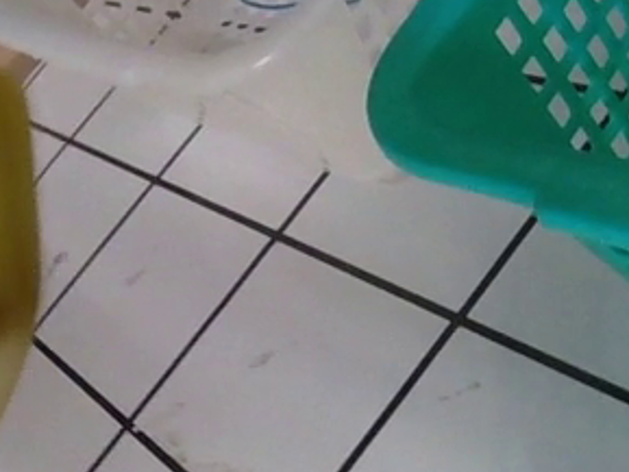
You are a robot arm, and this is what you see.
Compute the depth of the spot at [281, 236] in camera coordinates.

approx. 364 mm

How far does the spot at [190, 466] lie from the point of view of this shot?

approx. 312 mm

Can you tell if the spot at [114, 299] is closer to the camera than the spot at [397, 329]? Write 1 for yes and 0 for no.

0

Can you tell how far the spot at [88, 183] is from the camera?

approx. 466 mm

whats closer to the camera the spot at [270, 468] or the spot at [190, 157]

the spot at [270, 468]

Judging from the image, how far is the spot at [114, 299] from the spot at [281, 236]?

approx. 91 mm

